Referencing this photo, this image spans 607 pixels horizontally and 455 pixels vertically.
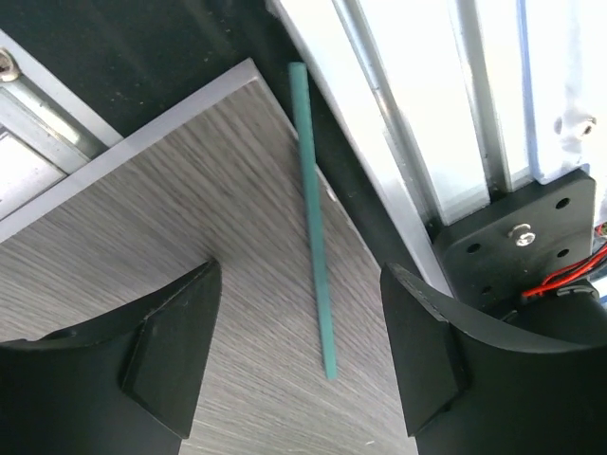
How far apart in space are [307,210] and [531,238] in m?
0.11

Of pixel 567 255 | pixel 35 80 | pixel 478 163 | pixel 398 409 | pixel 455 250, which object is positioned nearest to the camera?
pixel 35 80

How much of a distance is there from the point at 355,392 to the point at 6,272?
221mm

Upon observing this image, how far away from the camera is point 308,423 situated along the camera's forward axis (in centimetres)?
28.5

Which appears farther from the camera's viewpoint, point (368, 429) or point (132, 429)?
point (368, 429)

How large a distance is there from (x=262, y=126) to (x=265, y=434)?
0.25 metres

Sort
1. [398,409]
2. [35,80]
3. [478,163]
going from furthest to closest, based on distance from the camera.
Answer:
1. [398,409]
2. [478,163]
3. [35,80]

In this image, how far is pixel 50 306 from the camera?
145mm

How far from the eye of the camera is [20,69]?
10.6 centimetres

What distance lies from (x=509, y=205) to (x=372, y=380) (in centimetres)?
15.9

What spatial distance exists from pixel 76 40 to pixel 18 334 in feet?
0.39

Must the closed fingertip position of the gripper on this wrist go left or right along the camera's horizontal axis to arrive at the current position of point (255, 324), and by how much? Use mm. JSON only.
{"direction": "left", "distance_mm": 21}

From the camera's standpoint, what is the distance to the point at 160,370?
9.3 centimetres

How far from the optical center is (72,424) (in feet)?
0.20

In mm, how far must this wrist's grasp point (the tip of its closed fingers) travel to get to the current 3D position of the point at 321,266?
14

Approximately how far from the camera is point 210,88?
0.374 ft

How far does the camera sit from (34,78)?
0.353 feet

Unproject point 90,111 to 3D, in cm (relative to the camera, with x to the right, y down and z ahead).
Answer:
(-6.8, -3.7, 11.7)

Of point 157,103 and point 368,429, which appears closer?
point 157,103

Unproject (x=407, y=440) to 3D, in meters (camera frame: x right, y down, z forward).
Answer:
(0.104, 0.217, 0.374)

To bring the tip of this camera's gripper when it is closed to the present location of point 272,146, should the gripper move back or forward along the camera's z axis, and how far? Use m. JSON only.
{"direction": "back", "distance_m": 0.030}

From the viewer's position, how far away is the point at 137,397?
8.0 centimetres

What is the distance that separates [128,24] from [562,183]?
168 millimetres

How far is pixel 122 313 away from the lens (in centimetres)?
9.3

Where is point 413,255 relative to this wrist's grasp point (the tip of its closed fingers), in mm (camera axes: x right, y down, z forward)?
(54, -5, 25)

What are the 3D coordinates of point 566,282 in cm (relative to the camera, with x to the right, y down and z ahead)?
(13.6, 2.9, 19.2)

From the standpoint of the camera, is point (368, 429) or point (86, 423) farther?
point (368, 429)
